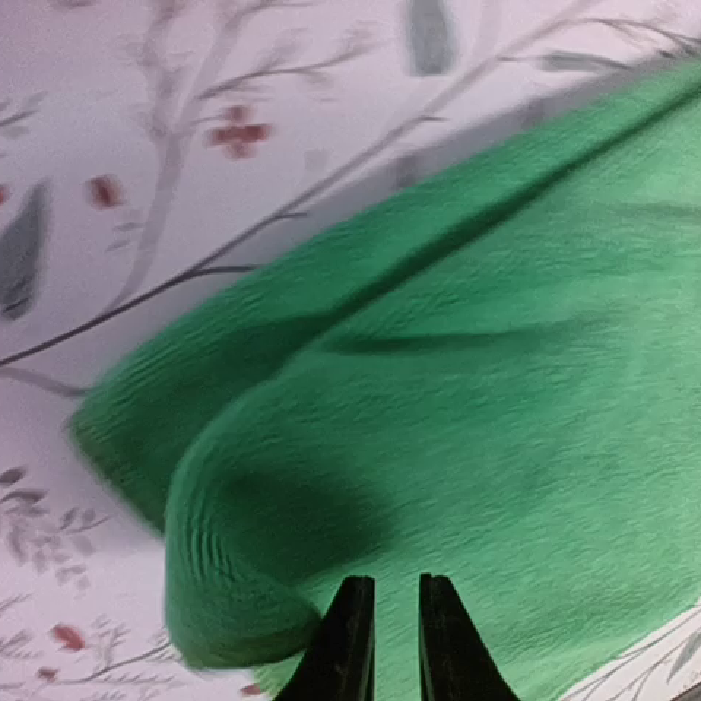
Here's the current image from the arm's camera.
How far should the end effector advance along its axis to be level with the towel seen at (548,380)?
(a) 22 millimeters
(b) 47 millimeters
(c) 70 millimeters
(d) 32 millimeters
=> (d)
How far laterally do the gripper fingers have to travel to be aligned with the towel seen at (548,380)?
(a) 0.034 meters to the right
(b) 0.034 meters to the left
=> (a)
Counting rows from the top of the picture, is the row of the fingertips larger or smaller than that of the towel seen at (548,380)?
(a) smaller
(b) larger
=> (b)
